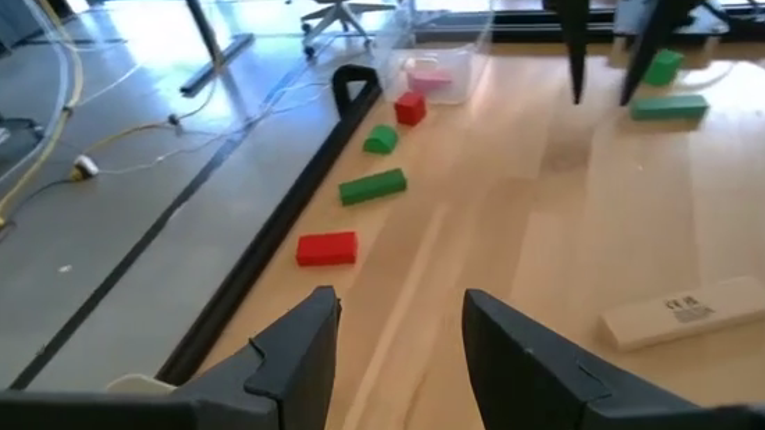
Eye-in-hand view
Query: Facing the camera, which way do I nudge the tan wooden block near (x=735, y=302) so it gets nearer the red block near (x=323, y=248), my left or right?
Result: right
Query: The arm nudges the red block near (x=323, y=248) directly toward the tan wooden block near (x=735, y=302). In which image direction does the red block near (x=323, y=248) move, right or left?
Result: right
